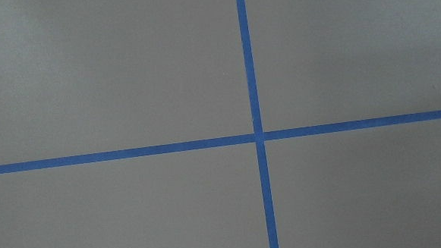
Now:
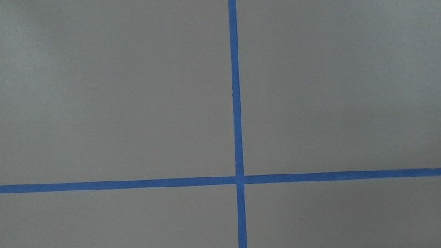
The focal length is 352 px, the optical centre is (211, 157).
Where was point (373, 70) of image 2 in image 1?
[393, 8]
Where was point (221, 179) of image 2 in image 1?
[239, 138]
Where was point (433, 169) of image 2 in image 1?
out of view
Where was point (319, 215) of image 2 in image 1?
[346, 167]
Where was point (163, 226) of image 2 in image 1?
[182, 193]
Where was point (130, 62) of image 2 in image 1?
[129, 20]
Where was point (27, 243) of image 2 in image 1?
[39, 223]
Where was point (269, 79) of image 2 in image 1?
[282, 26]
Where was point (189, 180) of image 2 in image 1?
[205, 142]
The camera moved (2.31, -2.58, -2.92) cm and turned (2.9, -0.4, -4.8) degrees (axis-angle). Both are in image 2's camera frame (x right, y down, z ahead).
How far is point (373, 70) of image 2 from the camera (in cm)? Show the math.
Match in image 1: (393, 8)
Lens distortion: small
Corrected for the turn = (393, 8) rotated by (-2.9, 0.4, 4.8) degrees = (404, 44)
Parallax in x = 404 - 373 = 31 px
Pixels from centre = 404 - 211 = 193 px
Depth = (focal length × move right - pixels from centre × move ahead) / parallax = (352 × 2.31 - 193 × (-2.92)) / 31 = (813.12 - (-563.56)) / 31 = 1376.68 / 31 = 44.4 cm
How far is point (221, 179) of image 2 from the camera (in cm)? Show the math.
Match in image 1: (239, 138)
Lens distortion: small
Corrected for the turn = (239, 138) rotated by (-2.9, 0.4, 4.8) degrees = (242, 158)
Parallax in x = 242 - 221 = 21 px
Pixels from centre = 242 - 211 = 31 px
Depth = (focal length × move right - pixels from centre × move ahead) / parallax = (352 × 2.31 - 31 × (-2.92)) / 21 = (813.12 - (-90.52)) / 21 = 903.64 / 21 = 43.0 cm
